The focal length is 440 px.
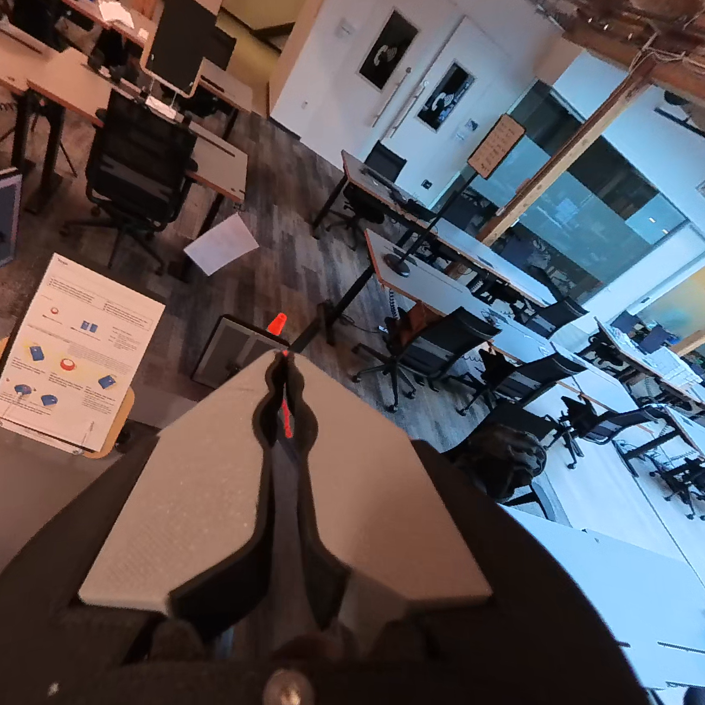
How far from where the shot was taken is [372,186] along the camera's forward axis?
490.0 cm

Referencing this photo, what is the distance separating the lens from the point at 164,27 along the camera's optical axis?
2.634 m

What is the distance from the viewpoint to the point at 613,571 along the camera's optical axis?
2.541 metres

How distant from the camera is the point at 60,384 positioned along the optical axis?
0.998 m

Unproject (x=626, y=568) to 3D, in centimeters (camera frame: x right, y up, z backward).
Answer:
(152.2, -126.4, -264.9)

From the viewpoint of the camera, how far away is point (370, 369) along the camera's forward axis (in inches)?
143.86

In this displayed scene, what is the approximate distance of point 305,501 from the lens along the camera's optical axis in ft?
0.254

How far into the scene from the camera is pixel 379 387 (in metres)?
3.781

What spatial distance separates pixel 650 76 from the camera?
545.9 centimetres

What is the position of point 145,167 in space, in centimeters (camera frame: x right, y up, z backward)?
(-119.2, 101.9, -242.5)

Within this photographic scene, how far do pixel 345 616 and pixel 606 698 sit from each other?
35 mm

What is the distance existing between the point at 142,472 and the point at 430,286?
12.486ft

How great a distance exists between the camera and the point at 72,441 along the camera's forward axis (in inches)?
40.47

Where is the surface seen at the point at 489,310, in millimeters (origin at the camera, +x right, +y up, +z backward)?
(1226, 344, -4445)
